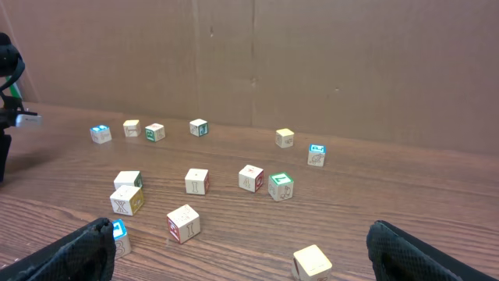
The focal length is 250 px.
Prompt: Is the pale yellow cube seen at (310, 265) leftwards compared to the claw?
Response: no

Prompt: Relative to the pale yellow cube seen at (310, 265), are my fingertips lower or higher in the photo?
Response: higher

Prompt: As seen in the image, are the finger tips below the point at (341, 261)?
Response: no

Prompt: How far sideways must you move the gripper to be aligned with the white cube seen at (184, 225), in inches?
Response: left by 3.1

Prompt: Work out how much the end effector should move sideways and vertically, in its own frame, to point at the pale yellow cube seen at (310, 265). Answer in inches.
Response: right by 2.5, down by 5.9

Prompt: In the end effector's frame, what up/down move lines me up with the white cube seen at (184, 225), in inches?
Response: down by 6.0

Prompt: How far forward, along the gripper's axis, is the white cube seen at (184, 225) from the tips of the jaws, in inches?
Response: 6.4

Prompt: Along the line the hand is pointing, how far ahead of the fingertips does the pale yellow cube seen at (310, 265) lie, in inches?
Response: 4.2

